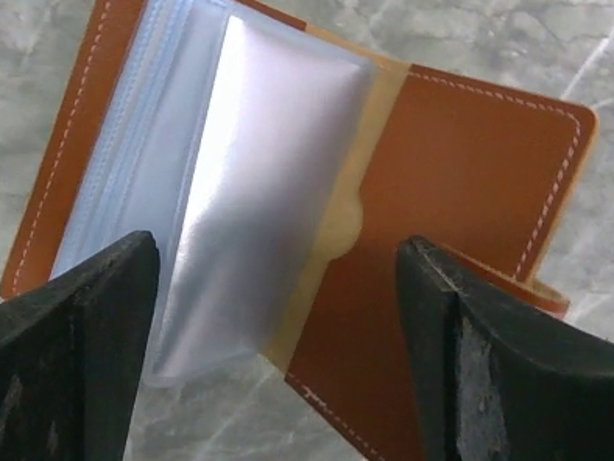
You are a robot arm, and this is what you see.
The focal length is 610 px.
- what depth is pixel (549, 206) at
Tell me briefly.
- The camera depth at pixel (549, 206) is 13.9 centimeters.
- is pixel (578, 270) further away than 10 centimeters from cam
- yep
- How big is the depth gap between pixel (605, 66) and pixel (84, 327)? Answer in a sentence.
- The camera's distance to pixel (605, 66) is greater than its distance to pixel (84, 327) by 12.1 centimeters.
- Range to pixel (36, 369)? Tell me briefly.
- The camera is separated from pixel (36, 369) by 8.7 centimeters.
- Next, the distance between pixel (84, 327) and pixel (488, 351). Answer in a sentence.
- The vector from pixel (84, 327) to pixel (488, 351) has a length of 6.5 centimeters.
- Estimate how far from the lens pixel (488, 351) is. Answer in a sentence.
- From the viewpoint of this photo, pixel (488, 351) is 8.1 centimeters away.
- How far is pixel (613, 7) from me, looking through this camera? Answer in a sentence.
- From where the picture was taken, pixel (613, 7) is about 21.9 centimeters away.
